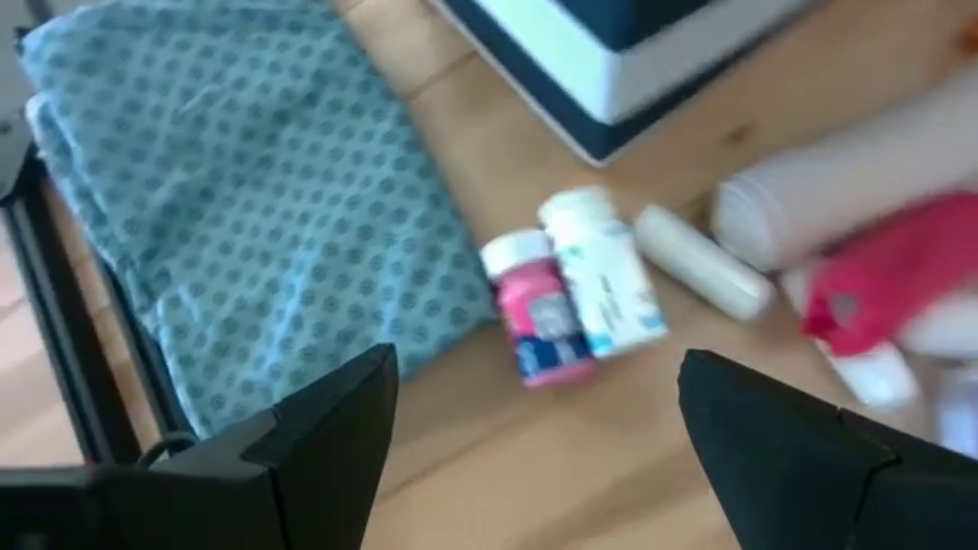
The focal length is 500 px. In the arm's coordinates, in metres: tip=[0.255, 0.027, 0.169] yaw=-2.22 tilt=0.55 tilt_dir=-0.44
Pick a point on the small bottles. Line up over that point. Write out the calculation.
Small bottles: at (579, 297)
Going straight down, the gripper lands at: (550, 370)
Offset right in the image ≈ 0.016 m
Offset up in the image ≈ 0.036 m
Image right, in the arm's axes = (cos(yaw), sin(yaw)) = (cos(-2.22), sin(-2.22)) = (-0.605, -0.797)
Image up, in the arm's axes = (-sin(yaw), cos(yaw)) = (0.797, -0.605)
Move = offset right × image right + offset up × image up = 0.016 × (-0.605, -0.797) + 0.036 × (0.797, -0.605) = (0.019, -0.035) m
Target = tip + move = (0.255, 0.027) + (0.019, -0.035) = (0.274, -0.008) m
Length of the move = √(0.019² + (-0.035)²) = 0.040 m
Lined up to begin with (within 0.02 m)? 0.040 ≥ 0.02, so no
